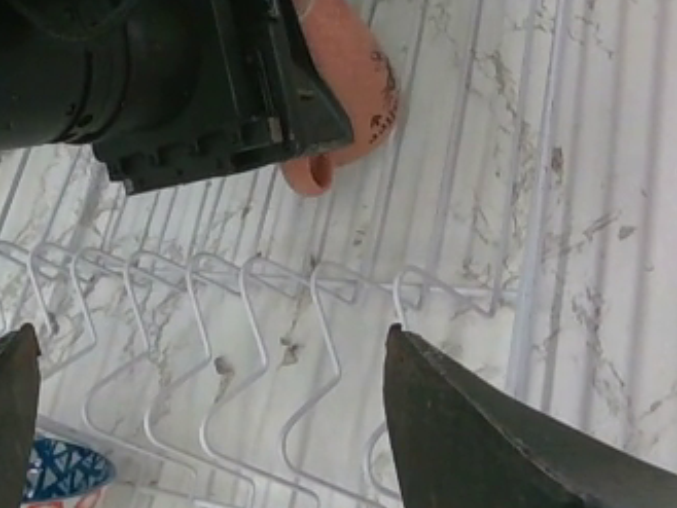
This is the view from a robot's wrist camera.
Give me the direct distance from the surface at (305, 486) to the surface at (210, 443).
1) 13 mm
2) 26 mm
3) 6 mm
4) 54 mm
4
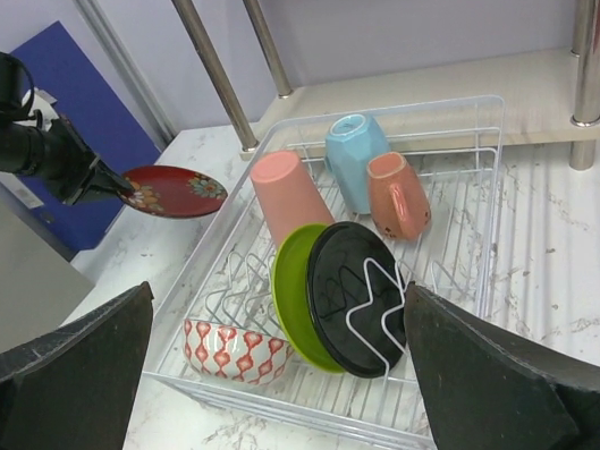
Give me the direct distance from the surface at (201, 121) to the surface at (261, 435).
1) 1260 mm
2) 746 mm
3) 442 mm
2
